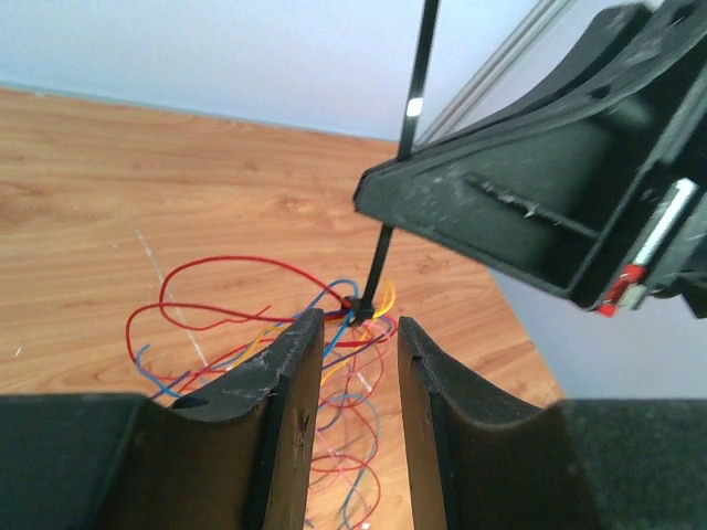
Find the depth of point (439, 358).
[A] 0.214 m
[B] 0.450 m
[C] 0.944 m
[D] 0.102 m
D
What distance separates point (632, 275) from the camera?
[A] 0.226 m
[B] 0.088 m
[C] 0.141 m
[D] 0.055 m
C
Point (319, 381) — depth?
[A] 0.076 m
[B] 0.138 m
B
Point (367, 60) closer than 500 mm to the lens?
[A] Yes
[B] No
B
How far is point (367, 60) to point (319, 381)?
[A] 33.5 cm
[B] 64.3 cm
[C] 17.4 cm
B
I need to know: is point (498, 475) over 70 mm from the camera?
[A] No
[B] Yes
A
